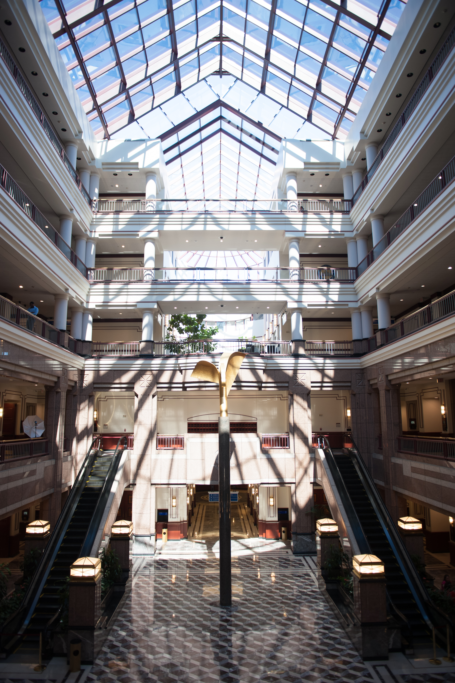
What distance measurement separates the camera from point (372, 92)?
830 inches

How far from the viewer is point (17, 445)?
55.3 feet

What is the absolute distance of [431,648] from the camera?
12297 mm

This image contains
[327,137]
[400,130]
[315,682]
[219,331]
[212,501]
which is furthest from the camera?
[219,331]

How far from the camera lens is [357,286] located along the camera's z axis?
25.3 meters

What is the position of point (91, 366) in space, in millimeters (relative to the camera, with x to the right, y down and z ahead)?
(-7064, 1315, 23984)

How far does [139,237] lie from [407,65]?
50.0 ft

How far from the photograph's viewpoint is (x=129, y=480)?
871 inches

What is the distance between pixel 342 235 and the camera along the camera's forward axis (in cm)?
2628

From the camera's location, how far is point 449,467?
48.9 feet

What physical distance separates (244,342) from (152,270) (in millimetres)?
6430

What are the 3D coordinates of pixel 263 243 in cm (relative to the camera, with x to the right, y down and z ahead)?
(222, -603, 2844)

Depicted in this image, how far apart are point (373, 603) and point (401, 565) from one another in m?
4.02

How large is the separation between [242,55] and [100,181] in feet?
36.1

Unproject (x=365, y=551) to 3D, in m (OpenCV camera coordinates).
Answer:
(4.82, 7.38, 16.17)

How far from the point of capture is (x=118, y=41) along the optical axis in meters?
21.0

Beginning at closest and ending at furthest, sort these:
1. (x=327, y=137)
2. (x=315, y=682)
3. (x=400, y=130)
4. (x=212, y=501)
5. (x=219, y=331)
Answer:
(x=315, y=682) < (x=400, y=130) < (x=212, y=501) < (x=327, y=137) < (x=219, y=331)

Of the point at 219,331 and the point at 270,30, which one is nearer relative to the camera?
the point at 270,30

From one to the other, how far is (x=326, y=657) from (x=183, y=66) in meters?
27.6

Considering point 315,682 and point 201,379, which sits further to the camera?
point 201,379

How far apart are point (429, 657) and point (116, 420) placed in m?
20.5

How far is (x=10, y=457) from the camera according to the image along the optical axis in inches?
631

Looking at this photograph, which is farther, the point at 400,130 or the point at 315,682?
the point at 400,130
